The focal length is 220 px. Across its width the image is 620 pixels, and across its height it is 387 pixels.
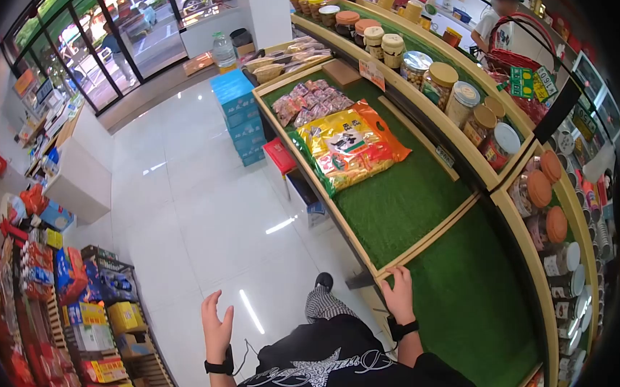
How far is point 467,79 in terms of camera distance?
1.918 ft

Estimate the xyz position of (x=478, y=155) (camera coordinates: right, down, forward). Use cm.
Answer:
(47.0, -10.4, 47.6)

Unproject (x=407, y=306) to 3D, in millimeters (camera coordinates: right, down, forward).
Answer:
(223, 253, 418)

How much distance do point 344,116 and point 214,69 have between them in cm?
272.5

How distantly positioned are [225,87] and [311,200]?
901 mm

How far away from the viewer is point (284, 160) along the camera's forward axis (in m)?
1.27

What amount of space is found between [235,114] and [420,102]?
1.08m

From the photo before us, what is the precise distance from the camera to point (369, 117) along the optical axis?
100.7cm

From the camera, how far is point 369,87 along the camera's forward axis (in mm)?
1110

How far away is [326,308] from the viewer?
2.380 feet

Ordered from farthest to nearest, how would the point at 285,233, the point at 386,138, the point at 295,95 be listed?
1. the point at 285,233
2. the point at 295,95
3. the point at 386,138

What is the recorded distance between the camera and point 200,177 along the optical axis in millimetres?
1685

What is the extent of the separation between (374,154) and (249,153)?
102.2 centimetres

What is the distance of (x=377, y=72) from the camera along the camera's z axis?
0.65m

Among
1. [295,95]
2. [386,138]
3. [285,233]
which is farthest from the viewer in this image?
[285,233]

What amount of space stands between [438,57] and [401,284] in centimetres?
83.5

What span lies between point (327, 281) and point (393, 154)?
2.831ft

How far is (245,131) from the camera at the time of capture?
140.5 cm

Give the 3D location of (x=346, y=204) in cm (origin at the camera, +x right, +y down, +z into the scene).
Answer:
(15.0, 4.6, 90.9)

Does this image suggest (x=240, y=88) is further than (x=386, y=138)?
Yes

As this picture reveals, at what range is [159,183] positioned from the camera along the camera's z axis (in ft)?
5.34

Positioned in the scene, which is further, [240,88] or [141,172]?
[141,172]
